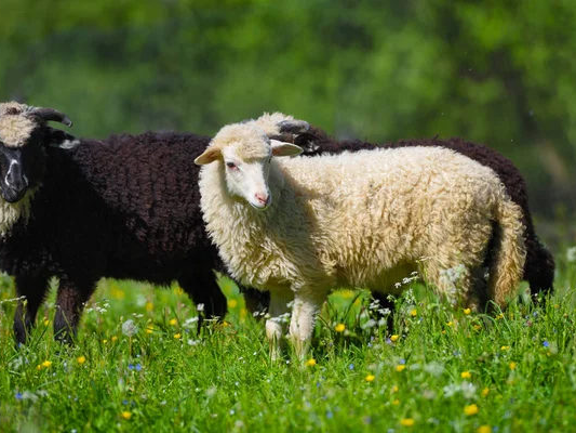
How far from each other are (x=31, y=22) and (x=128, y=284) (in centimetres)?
3639

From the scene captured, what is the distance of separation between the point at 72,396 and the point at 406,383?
5.80ft

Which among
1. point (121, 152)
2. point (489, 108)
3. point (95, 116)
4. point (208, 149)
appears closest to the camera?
point (208, 149)

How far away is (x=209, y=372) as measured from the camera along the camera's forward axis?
9717 mm

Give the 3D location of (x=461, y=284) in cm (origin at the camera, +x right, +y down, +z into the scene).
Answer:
(103, 40, 1011)

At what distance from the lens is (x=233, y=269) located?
11.3 meters

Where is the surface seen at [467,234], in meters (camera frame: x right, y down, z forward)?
(1.14, 0.11, 10.89)

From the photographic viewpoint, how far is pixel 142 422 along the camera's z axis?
324 inches

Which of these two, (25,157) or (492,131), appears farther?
(492,131)

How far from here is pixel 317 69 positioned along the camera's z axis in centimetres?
4644

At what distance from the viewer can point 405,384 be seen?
802 centimetres

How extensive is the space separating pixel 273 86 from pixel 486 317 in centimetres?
3613

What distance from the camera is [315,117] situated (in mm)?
43190

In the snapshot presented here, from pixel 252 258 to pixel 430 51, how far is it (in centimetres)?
3302

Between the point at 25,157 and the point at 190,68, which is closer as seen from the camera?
the point at 25,157

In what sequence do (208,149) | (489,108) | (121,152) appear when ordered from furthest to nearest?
(489,108), (121,152), (208,149)

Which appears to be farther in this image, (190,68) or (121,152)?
(190,68)

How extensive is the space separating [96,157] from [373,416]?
608 cm

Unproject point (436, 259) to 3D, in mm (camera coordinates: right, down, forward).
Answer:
(940, 271, 10863)

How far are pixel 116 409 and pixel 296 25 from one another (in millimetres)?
40383

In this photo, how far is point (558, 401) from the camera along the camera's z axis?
7.66 metres

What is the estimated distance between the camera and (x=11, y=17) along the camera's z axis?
55563 mm

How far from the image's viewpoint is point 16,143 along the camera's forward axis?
11962mm
